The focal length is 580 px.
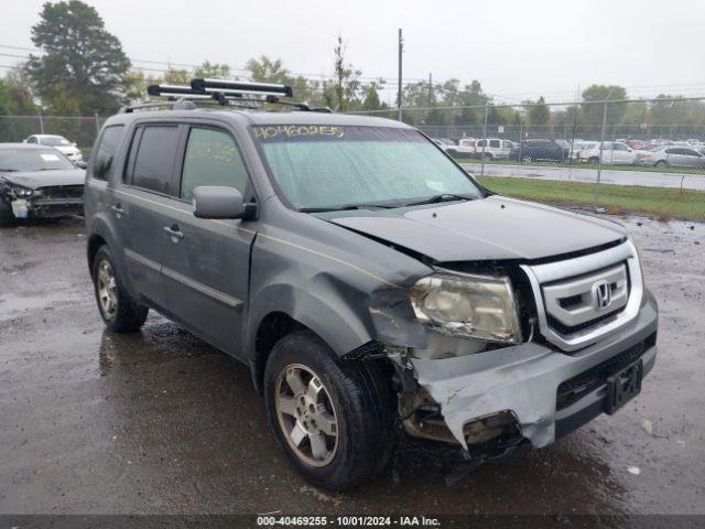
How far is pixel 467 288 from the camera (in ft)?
8.00

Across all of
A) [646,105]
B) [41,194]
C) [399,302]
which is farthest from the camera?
[646,105]

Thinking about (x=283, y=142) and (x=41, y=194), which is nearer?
(x=283, y=142)

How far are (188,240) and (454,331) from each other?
6.52 feet

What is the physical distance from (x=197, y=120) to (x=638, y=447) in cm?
337

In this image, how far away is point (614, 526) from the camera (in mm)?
2666

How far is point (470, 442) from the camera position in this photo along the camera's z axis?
2.36 metres

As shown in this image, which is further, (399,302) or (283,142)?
(283,142)

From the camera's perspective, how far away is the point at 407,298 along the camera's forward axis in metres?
2.45

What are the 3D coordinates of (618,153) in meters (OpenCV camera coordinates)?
(6.38, -2.65, 13.90)

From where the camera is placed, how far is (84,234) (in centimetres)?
1032

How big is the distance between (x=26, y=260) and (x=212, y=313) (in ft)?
19.6

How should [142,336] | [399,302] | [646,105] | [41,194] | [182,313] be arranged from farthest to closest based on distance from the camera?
1. [646,105]
2. [41,194]
3. [142,336]
4. [182,313]
5. [399,302]

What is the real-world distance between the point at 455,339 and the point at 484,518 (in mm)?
919

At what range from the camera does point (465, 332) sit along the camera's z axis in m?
2.43

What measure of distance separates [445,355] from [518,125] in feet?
48.7

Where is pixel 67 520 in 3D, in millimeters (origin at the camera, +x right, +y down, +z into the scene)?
(-1331, 1197, 2711)

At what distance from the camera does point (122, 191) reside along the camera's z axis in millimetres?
4582

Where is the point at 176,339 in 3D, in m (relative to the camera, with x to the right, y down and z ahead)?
(-1.54, 0.66, 5.08)

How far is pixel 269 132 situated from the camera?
3.52 m

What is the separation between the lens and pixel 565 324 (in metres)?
2.56

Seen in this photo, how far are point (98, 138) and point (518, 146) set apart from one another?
12.7 metres

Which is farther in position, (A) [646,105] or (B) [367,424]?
(A) [646,105]
